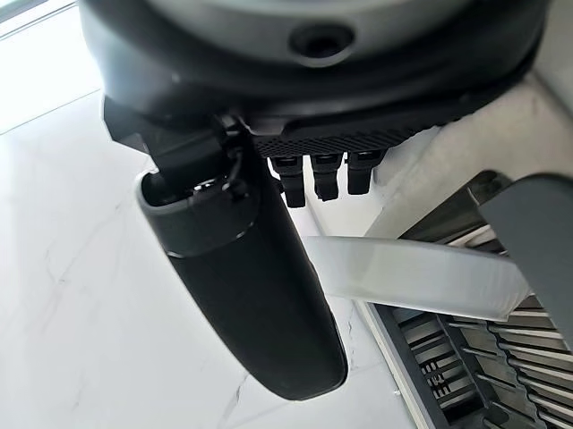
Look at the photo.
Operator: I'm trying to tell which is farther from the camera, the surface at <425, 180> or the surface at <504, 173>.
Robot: the surface at <425, 180>
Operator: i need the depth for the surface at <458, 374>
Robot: around 31.8 cm
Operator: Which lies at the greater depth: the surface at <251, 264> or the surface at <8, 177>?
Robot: the surface at <8, 177>
